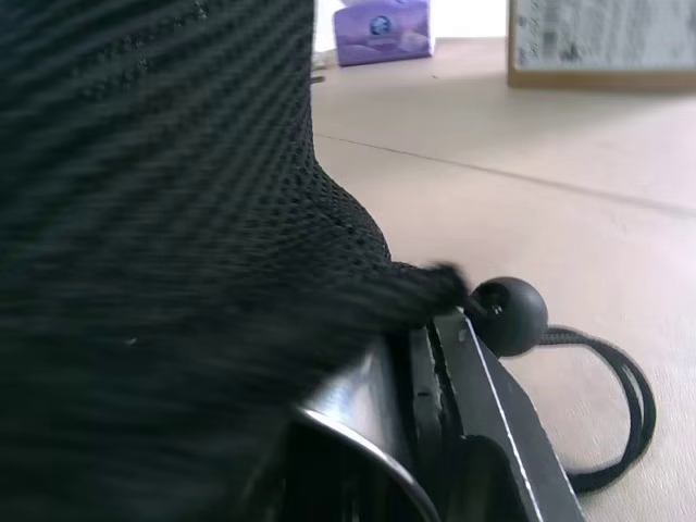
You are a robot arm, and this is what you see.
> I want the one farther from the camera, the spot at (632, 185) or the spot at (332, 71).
the spot at (332, 71)
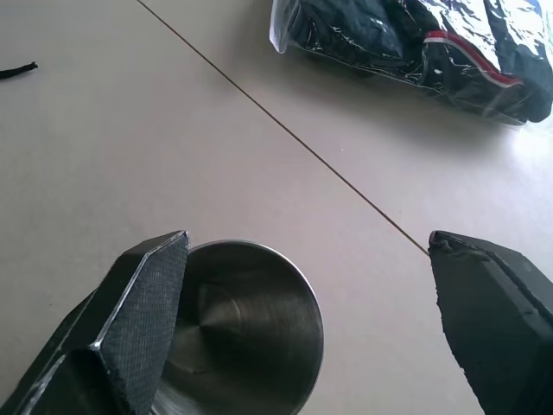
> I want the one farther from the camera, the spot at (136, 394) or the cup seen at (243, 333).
the cup seen at (243, 333)
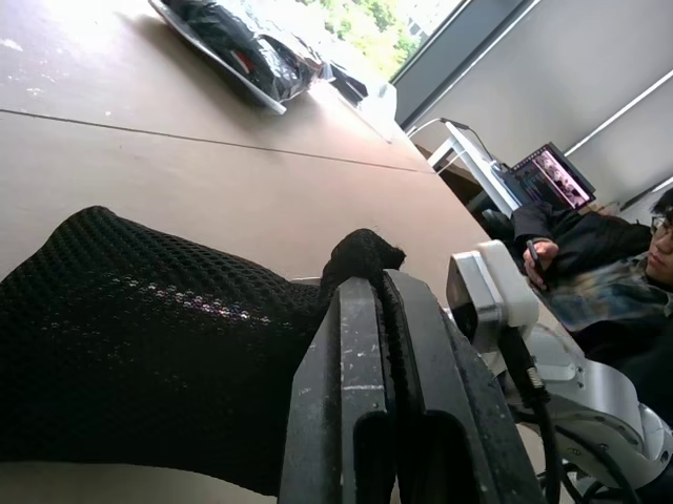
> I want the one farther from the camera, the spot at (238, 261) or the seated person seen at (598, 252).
the seated person seen at (598, 252)
